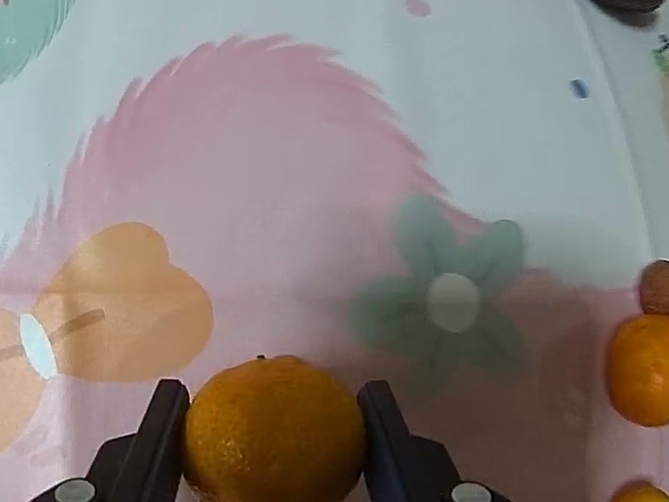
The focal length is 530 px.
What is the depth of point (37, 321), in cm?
15.3
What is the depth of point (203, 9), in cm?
18.7
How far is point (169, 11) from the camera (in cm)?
18.5
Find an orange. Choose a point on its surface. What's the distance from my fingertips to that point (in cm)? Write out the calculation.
Where the fingertips would meet: at (264, 402), depth: about 13.1 cm
Orange: at (274, 441), depth: about 9.0 cm
Ahead = object depth - fingertip depth = 9.0 - 13.1 = -4.1 cm
Right of the fingertips: about 0.2 cm
Down from the fingertips: about -0.3 cm
Straight-line distance = sqrt(ahead^2 + right^2 + down^2) = sqrt((-4.1)^2 + 0.2^2 + (-0.3)^2) = 4.1 cm
